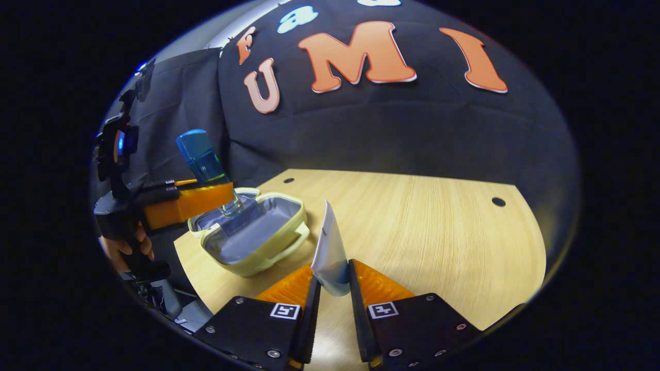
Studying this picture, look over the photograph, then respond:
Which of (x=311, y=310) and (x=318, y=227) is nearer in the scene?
(x=311, y=310)

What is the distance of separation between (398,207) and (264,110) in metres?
0.735

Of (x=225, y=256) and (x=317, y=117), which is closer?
(x=225, y=256)

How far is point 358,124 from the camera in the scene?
52.6 centimetres

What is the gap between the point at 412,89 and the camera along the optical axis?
355mm

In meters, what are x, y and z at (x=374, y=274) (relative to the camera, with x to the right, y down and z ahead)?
(0.032, 0.074, 0.111)

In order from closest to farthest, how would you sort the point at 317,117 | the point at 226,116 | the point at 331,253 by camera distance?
the point at 331,253, the point at 317,117, the point at 226,116

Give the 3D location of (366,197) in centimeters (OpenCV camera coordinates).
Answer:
(10.2, 2.3, 49.9)

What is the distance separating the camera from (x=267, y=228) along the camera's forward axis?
0.433 meters

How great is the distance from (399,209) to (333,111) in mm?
433

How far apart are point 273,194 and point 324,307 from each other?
1.248ft

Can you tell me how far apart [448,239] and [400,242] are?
0.378ft

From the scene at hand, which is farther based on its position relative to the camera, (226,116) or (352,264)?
(226,116)

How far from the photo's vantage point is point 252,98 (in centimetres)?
62.4

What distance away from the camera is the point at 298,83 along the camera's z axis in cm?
49.5

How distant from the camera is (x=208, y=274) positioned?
11.78 inches

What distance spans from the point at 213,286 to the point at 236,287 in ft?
0.276

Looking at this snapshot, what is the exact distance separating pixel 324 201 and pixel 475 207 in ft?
1.543

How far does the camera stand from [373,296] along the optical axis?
0.269 ft

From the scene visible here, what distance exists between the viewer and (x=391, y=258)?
292mm

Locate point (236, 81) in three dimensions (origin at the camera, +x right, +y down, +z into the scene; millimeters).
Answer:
(-516, -663, 572)

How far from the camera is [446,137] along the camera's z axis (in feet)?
1.331

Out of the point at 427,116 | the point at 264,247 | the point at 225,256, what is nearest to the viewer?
the point at 264,247
